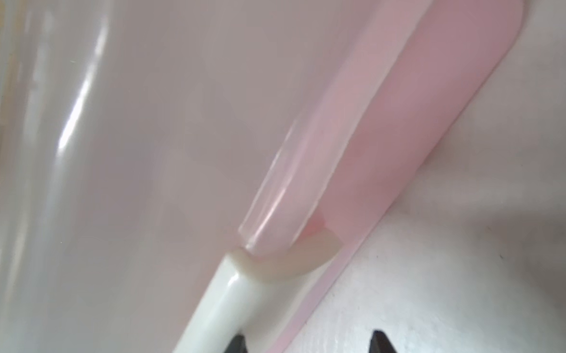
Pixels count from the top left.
What's the range from the camera to the spot at [473, 202]? Round it. Tell me briefly.
12 cm, roughly.
closer to camera: the spot at [538, 31] or the spot at [363, 317]? Answer in a sentence.
I'd say the spot at [538, 31].
depth of the spot at [486, 70]
Round it. Tell me briefly.
Looks like 11 cm.
Check whether the distance from the camera to the spot at [524, 107] exceeds 6 cm.
Yes.
farther from camera: the spot at [417, 267] or the spot at [506, 206]? Tell me briefly.
Probably the spot at [417, 267].
